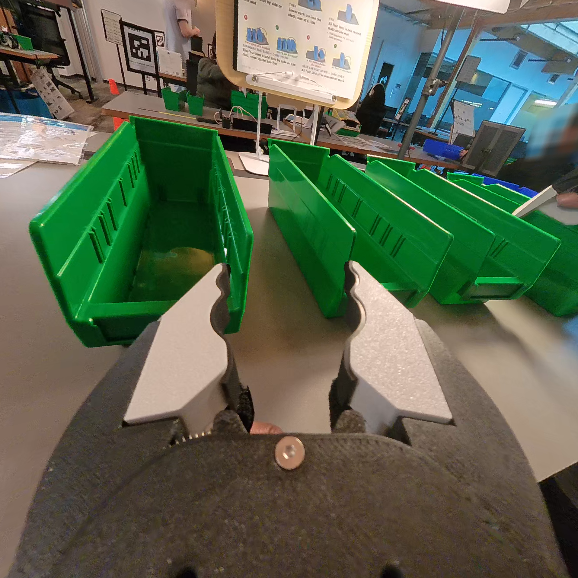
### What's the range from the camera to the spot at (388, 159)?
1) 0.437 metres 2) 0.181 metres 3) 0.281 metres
1)

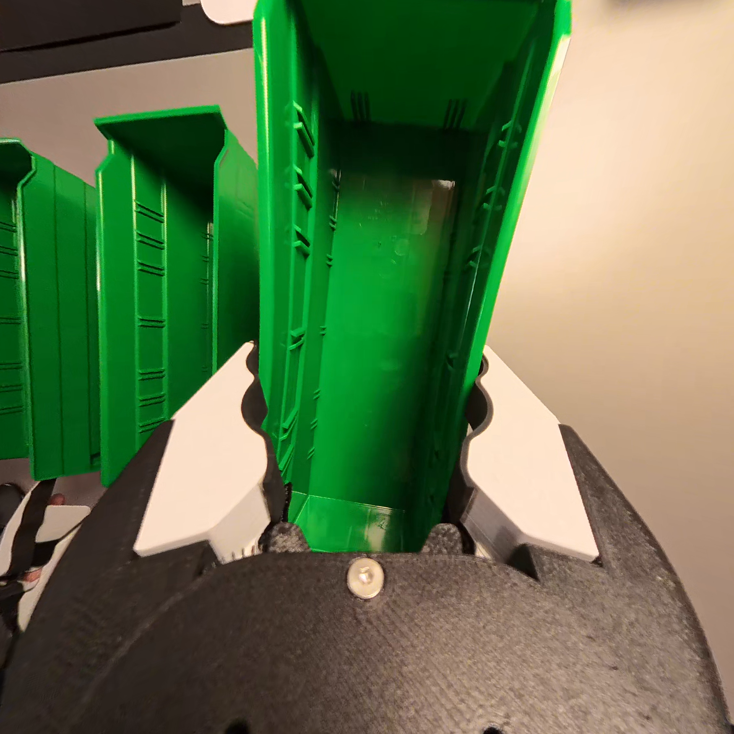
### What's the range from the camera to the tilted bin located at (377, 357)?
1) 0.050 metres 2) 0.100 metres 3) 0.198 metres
3)

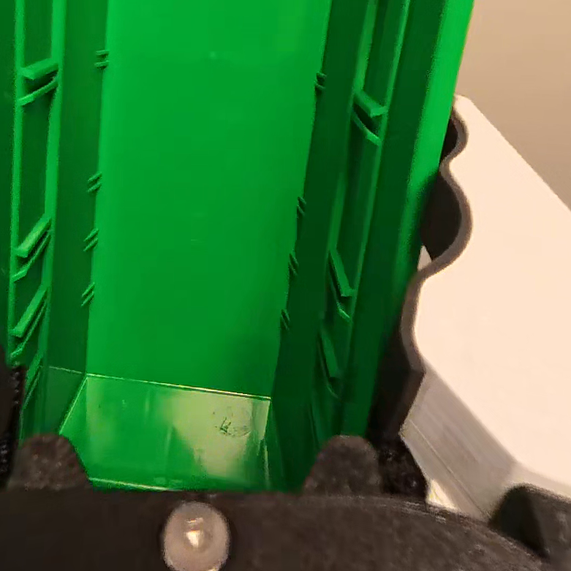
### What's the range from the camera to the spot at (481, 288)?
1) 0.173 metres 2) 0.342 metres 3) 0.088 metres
3)

